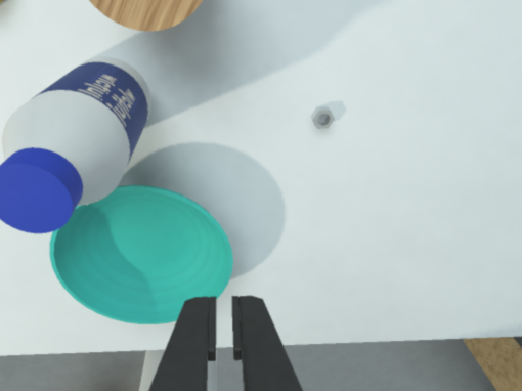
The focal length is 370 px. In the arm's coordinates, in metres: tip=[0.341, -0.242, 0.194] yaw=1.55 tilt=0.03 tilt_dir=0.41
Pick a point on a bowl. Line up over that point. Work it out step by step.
Bowl: at (142, 255)
Going straight down, the gripper lands at: (218, 126)
Offset right in the image ≈ -0.064 m
Offset up in the image ≈ -0.108 m
Image right, in the arm's axes = (cos(yaw), sin(yaw)) = (cos(1.55), sin(1.55)) = (0.021, 1.000)
Image up, in the arm's axes = (-sin(yaw), cos(yaw)) = (-1.000, 0.021)
Move = offset right · image right + offset up · image up = -0.064 · (0.021, 1.000) + (-0.108) · (-1.000, 0.021) = (0.107, -0.066) m
Target = tip + move = (0.341, -0.242) + (0.107, -0.066) = (0.448, -0.308) m
Distance to move = √(0.107² + (-0.066)²) = 0.126 m
Lined up before moving (within 0.02 m)? 0.126 ≥ 0.02, so no
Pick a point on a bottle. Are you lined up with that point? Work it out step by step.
Bottle: at (68, 146)
Going straight down, the gripper lands at: (218, 126)
Offset right in the image ≈ -0.059 m
Offset up in the image ≈ 0.031 m, ignoring height (the point only appears below the landing spot because of the viewpoint)
Image right, in the arm's axes = (cos(yaw), sin(yaw)) = (cos(1.55), sin(1.55)) = (0.021, 1.000)
Image up, in the arm's axes = (-sin(yaw), cos(yaw)) = (-1.000, 0.021)
Move = offset right · image right + offset up · image up = -0.059 · (0.021, 1.000) + 0.031 · (-1.000, 0.021) = (-0.032, -0.058) m
Target = tip + move = (0.341, -0.242) + (-0.032, -0.058) = (0.309, -0.300) m
Distance to move = √((-0.032)² + (-0.058)²) = 0.066 m
Lined up (within 0.02 m)? 0.066 ≥ 0.02, so no
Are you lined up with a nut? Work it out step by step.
Nut: at (326, 121)
Going straight down, the gripper lands at: (218, 126)
Offset right in the image ≈ 0.073 m
Offset up in the image ≈ 0.004 m
Image right, in the arm's axes = (cos(yaw), sin(yaw)) = (cos(1.55), sin(1.55)) = (0.021, 1.000)
Image up, in the arm's axes = (-sin(yaw), cos(yaw)) = (-1.000, 0.021)
Move = offset right · image right + offset up · image up = 0.073 · (0.021, 1.000) + 0.004 · (-1.000, 0.021) = (-0.002, 0.073) m
Target = tip + move = (0.341, -0.242) + (-0.002, 0.073) = (0.339, -0.169) m
Distance to move = √((-0.002)² + 0.073²) = 0.073 m
Lined up (within 0.02 m)? 0.073 ≥ 0.02, so no
